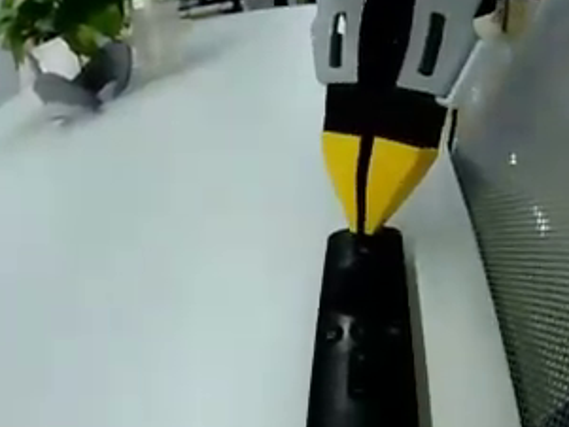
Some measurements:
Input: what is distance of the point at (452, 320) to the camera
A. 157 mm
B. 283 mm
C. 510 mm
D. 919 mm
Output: A. 157 mm
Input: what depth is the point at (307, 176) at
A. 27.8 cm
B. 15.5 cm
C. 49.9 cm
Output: A. 27.8 cm
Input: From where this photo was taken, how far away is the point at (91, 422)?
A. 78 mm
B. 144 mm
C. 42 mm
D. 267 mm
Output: B. 144 mm
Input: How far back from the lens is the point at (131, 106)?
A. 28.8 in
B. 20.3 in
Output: B. 20.3 in
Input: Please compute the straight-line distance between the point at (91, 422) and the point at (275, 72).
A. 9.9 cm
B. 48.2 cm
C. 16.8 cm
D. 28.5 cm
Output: B. 48.2 cm
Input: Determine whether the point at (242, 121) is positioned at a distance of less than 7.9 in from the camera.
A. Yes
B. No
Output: B. No
